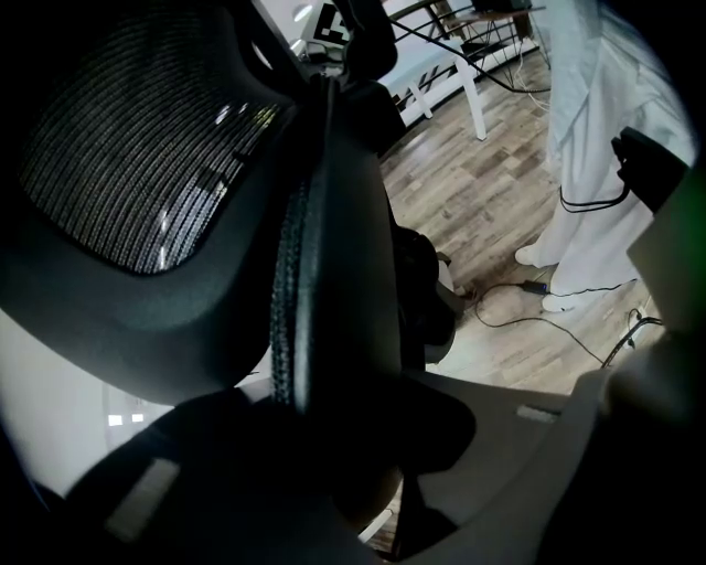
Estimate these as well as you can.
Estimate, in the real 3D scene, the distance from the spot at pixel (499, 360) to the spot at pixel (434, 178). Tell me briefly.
Close to 1.301 metres.
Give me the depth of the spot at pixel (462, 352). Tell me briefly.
Approximately 0.787 metres.
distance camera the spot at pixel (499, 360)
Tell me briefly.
0.651 metres from the camera.
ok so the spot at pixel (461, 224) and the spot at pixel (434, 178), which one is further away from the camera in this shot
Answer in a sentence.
The spot at pixel (434, 178), it's more distant.
